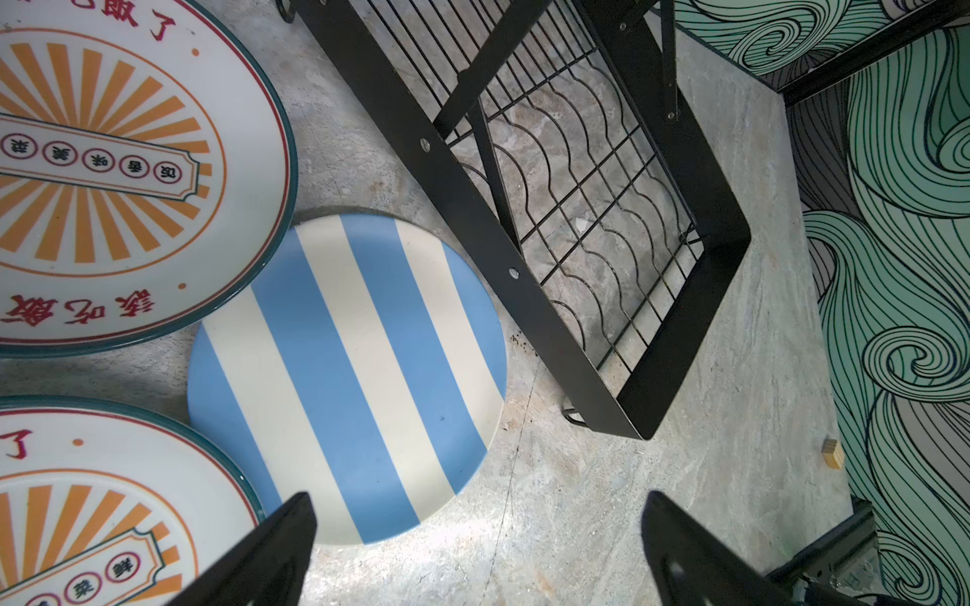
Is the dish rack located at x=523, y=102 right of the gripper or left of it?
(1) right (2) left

1

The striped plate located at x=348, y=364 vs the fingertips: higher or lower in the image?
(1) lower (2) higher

2

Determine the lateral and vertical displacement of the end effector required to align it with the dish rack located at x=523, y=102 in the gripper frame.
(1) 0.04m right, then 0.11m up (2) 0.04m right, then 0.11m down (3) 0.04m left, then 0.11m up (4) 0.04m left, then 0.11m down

1

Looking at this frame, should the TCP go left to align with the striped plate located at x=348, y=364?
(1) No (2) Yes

2

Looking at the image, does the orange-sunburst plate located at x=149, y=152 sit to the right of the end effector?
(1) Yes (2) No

2

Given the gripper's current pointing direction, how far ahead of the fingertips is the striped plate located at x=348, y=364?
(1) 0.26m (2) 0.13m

2

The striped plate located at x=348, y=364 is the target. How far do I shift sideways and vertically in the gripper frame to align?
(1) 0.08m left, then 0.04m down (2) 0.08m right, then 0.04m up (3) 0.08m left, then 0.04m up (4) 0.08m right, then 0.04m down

1

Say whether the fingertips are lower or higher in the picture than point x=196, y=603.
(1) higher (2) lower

1

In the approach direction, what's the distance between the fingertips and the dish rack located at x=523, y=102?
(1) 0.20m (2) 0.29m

2

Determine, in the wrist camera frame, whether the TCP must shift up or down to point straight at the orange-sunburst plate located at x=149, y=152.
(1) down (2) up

2

